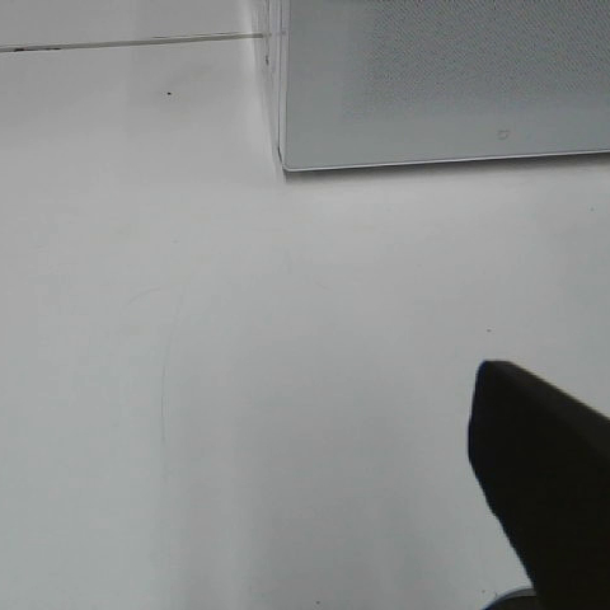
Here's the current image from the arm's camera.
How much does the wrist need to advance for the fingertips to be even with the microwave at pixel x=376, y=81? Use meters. about 0.382 m
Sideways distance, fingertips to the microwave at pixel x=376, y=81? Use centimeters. right by 11.5 cm
